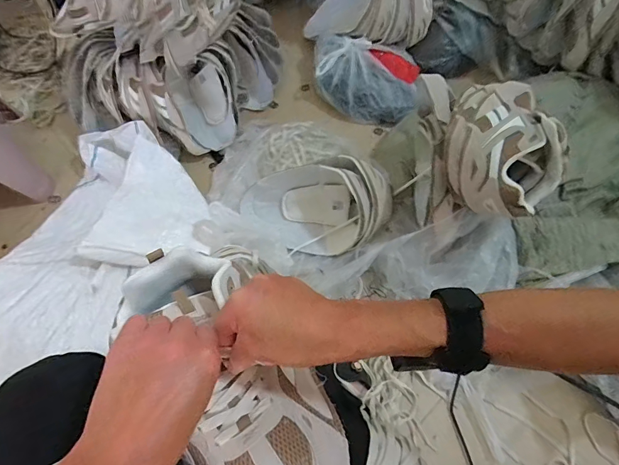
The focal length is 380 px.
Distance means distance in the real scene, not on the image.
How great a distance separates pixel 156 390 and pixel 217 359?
0.04 m

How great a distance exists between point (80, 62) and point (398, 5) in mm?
707

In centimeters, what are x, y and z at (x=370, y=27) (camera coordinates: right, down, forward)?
(14.2, -47.8, 88.3)

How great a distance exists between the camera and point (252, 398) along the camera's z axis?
0.30 metres

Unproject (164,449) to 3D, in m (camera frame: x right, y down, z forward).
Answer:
(-0.081, 0.121, 0.211)

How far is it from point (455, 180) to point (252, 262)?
347 millimetres

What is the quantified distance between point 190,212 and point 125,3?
14.51 inches

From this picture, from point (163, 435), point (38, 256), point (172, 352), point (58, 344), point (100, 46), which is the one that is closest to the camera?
point (163, 435)

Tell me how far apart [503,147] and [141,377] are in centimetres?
53.2

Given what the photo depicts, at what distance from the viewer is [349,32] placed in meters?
0.90

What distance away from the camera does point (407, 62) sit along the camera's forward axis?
2.964ft

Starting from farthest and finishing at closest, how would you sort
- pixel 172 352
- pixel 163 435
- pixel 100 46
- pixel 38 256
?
pixel 100 46 > pixel 38 256 > pixel 172 352 > pixel 163 435

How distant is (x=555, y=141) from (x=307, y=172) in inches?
15.82

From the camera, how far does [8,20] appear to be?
0.96 meters

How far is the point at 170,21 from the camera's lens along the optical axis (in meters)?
0.67

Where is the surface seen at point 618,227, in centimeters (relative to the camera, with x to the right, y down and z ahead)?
(54.5, -0.8, 66.9)

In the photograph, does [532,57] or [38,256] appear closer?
[38,256]

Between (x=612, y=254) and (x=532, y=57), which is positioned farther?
(x=532, y=57)

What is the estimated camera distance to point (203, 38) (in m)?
0.77

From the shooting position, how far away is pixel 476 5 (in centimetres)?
95.2

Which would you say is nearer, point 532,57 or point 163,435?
point 163,435

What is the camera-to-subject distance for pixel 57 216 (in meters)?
0.77

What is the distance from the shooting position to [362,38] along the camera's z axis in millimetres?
896
